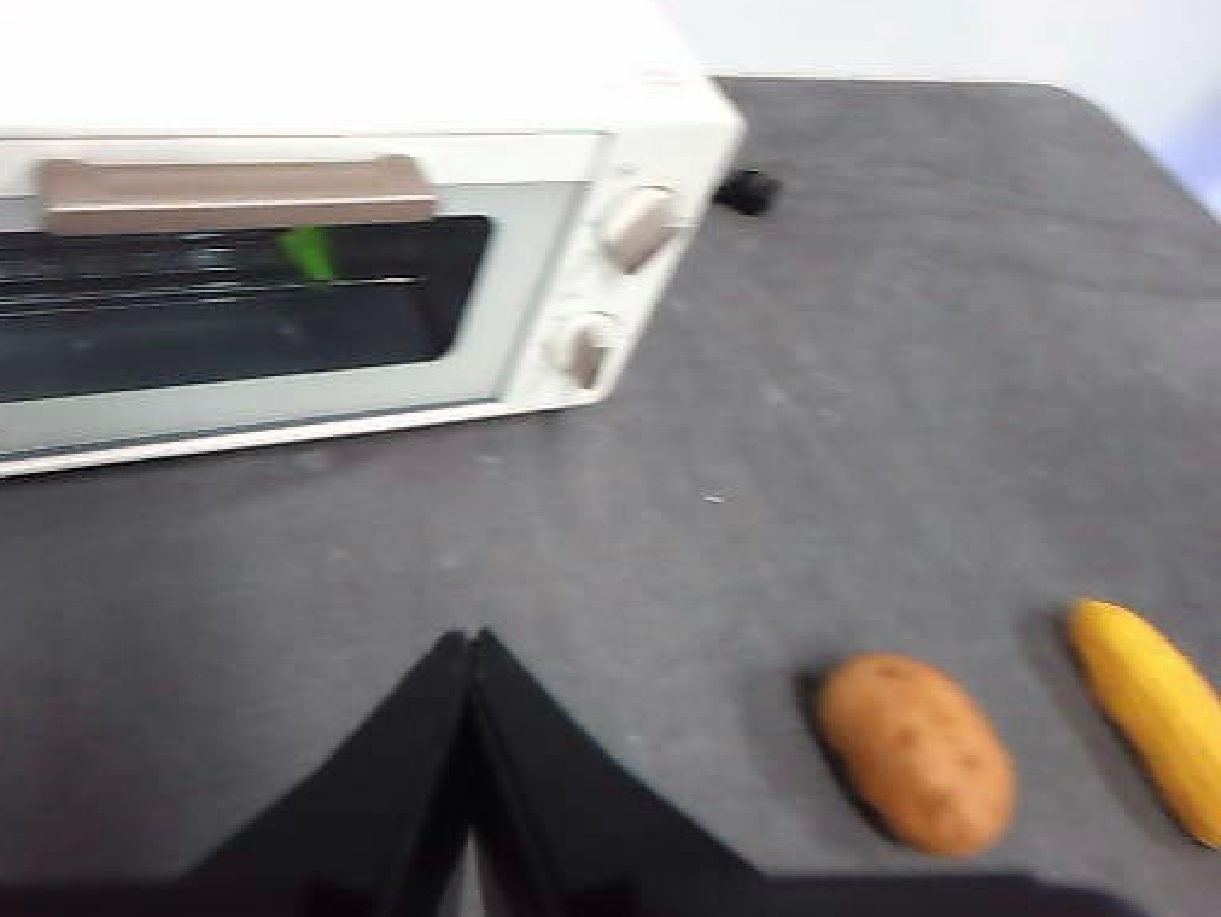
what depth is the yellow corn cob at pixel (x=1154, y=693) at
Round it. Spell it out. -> fifty-three centimetres
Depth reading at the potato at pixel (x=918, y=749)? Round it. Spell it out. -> forty-six centimetres
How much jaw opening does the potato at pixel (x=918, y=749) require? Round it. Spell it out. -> six centimetres
